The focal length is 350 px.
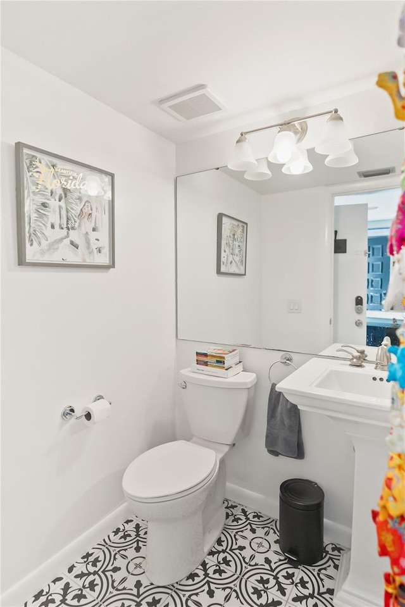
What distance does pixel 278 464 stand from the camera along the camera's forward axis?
2020 mm

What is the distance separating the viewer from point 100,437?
6.08 feet

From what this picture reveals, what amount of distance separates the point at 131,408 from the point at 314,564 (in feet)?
3.92

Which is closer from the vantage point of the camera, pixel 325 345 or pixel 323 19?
pixel 323 19

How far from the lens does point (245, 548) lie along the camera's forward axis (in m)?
1.79

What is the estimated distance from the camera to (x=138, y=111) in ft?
6.15

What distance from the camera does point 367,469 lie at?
4.69 ft

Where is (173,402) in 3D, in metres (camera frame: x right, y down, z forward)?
(-0.20, 0.67, 2.39)

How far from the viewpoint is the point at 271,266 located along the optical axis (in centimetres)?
200

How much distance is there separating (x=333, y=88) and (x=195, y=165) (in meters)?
0.90

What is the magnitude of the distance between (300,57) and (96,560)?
244 centimetres

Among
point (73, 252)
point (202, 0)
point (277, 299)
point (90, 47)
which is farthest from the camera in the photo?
point (277, 299)

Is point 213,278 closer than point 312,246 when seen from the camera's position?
No

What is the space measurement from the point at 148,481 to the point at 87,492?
1.45 feet

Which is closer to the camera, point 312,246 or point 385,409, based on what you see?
point 385,409

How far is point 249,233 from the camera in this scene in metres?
2.08

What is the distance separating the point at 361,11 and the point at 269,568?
2292 mm

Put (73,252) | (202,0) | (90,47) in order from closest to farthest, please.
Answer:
(202,0), (90,47), (73,252)

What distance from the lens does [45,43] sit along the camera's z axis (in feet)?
4.43

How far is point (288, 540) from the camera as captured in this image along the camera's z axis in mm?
1707

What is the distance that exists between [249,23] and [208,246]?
1195 millimetres

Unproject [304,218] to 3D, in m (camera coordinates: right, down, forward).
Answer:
(0.55, -0.46, 1.89)

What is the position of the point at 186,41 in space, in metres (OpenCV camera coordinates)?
(-0.06, -0.99, 1.33)
